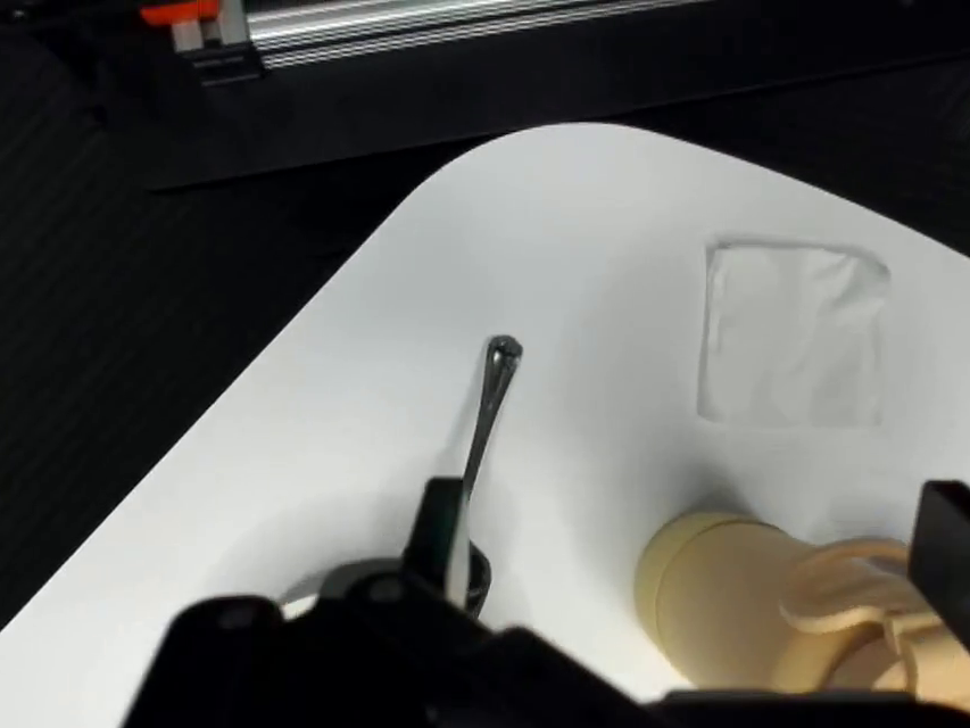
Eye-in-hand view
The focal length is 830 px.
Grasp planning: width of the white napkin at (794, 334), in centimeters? About 11.1 cm
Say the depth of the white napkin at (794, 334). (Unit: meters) About 0.501 m
